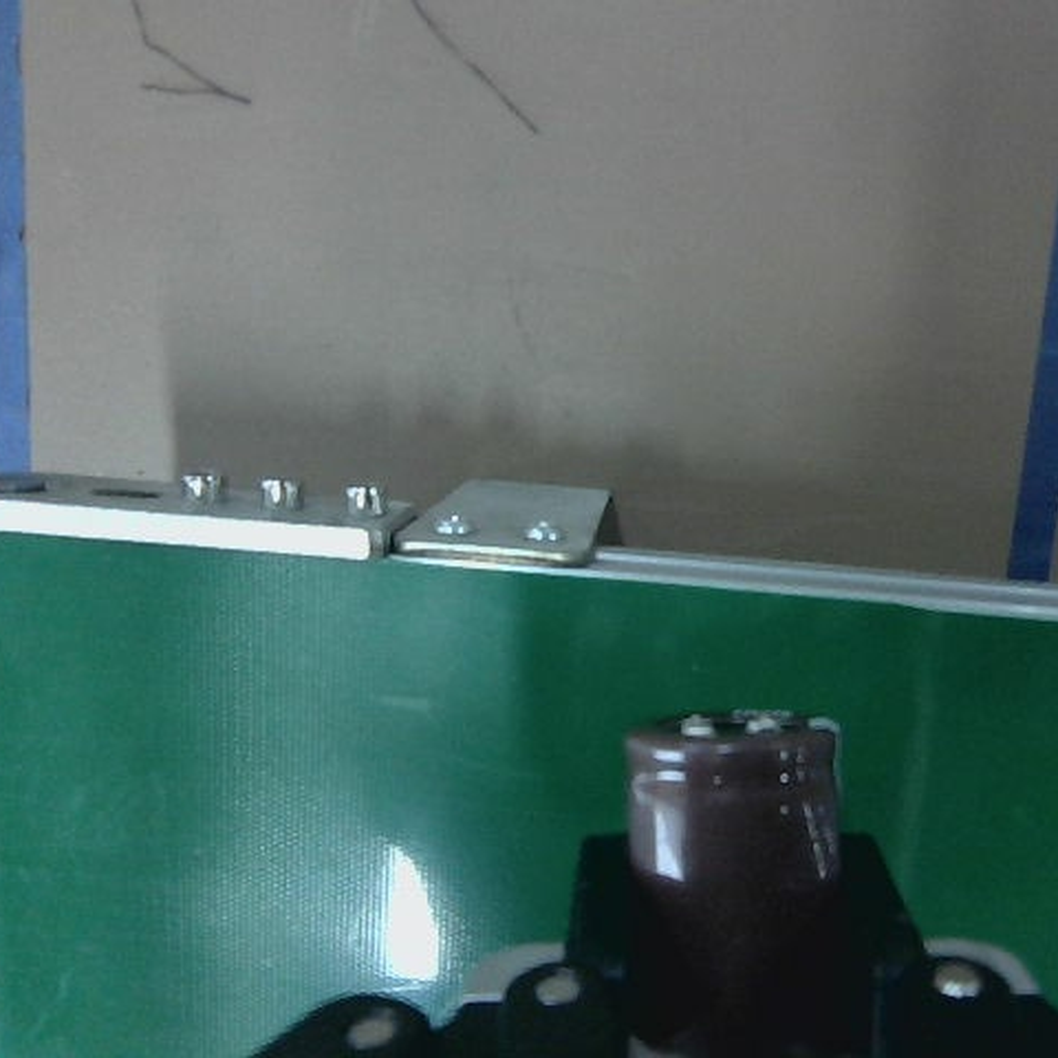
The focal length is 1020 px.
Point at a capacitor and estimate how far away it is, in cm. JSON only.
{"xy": [735, 799], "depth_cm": 13.6}
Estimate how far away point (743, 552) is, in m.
0.242
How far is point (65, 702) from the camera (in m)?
0.179
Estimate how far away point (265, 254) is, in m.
0.234
